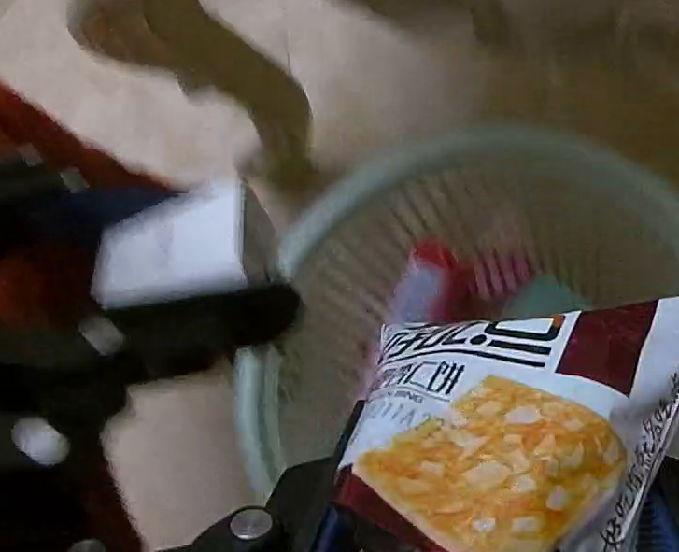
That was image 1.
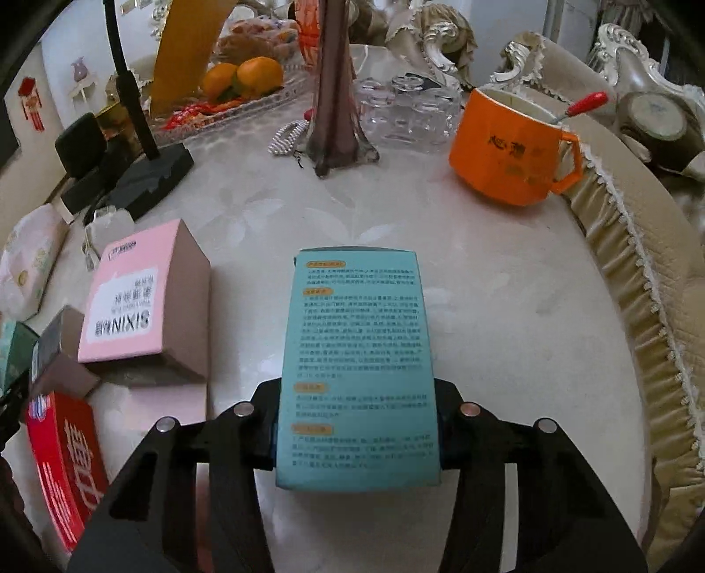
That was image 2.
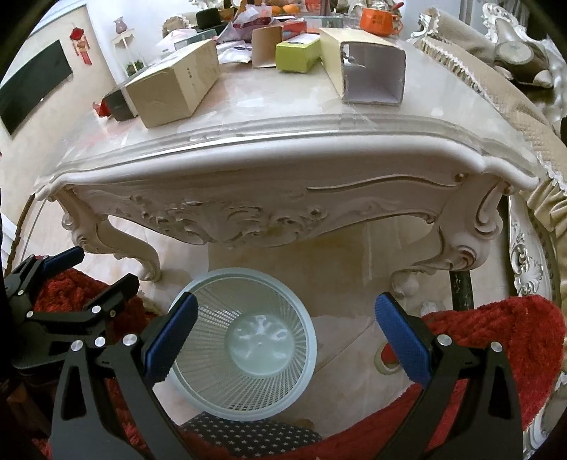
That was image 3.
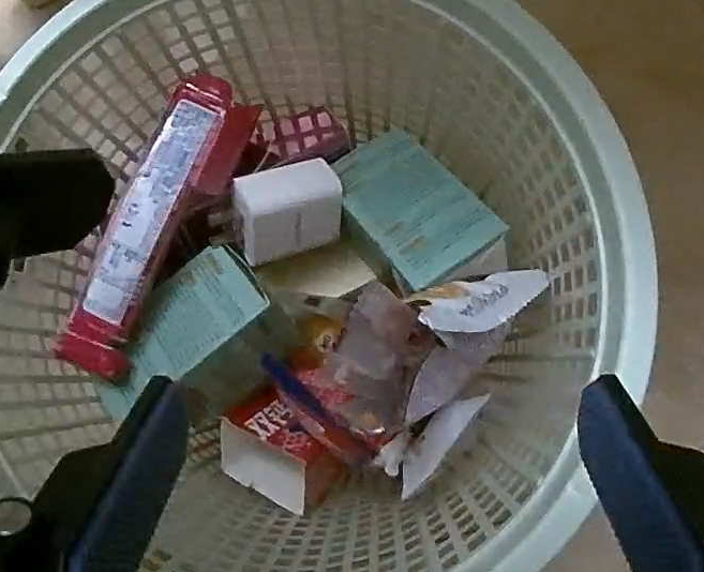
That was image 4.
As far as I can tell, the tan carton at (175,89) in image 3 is 0.11 m from the camera.
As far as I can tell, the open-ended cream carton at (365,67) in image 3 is 0.10 m from the camera.
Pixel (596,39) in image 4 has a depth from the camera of 0.44 m.
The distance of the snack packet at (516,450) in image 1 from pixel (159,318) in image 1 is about 0.08 m.
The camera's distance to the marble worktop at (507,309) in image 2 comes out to 0.14 m.
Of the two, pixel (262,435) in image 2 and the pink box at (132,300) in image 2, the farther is the pink box at (132,300) in image 2.
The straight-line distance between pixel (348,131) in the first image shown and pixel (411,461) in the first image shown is 0.60 m.
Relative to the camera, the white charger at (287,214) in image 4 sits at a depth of 0.28 m.
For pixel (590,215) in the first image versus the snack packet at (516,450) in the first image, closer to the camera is the snack packet at (516,450) in the first image.
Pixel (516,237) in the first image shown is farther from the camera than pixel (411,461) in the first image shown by 0.25 m.
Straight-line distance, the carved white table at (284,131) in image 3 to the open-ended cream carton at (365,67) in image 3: 0.07 m.
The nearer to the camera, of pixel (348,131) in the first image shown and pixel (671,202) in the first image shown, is pixel (671,202) in the first image shown.
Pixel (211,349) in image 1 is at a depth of 0.12 m.
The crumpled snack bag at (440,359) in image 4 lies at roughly 0.23 m from the camera.
